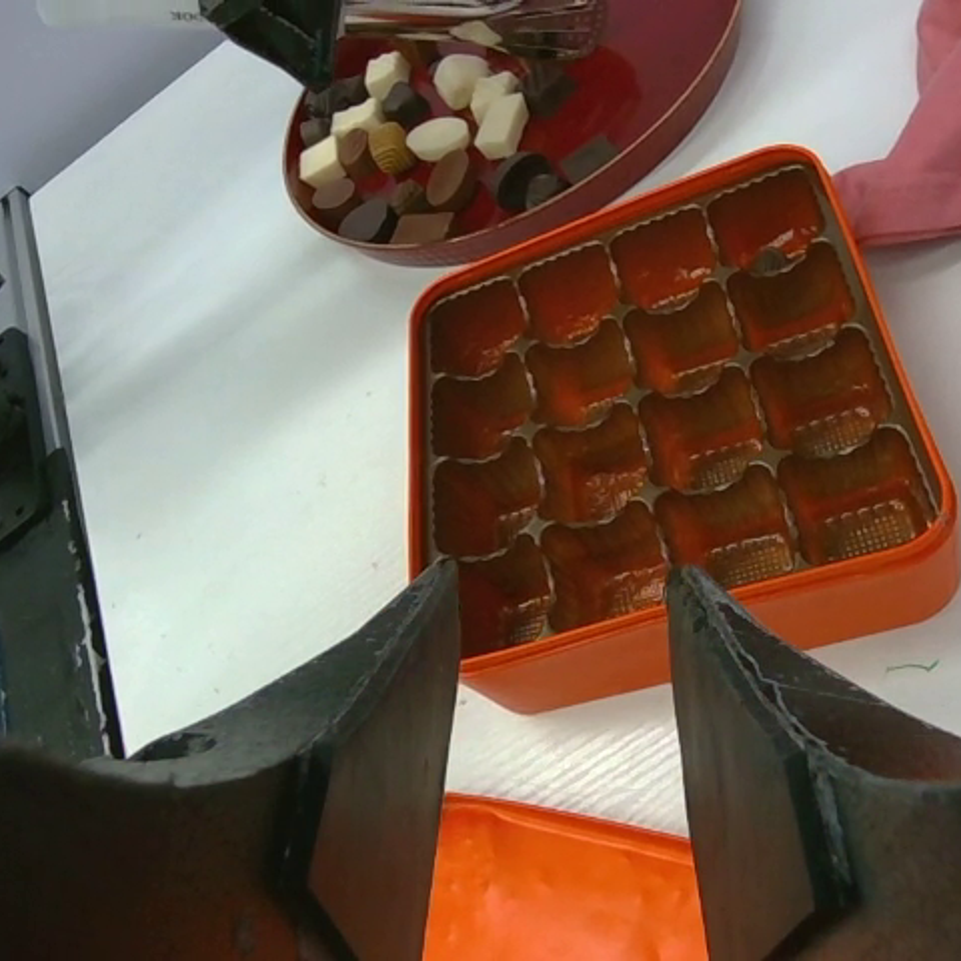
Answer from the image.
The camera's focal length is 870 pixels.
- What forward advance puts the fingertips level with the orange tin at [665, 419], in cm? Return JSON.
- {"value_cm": 15.1}
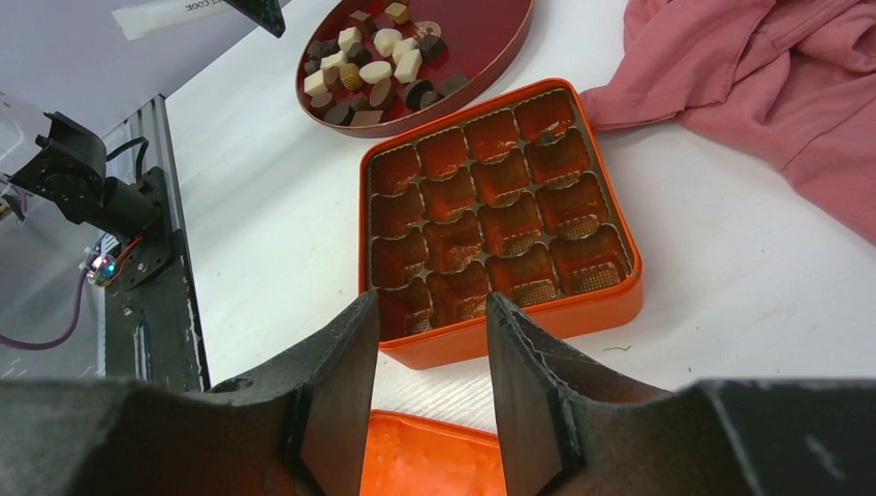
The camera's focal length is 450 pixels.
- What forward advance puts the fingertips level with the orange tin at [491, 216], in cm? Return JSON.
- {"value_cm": 15.2}
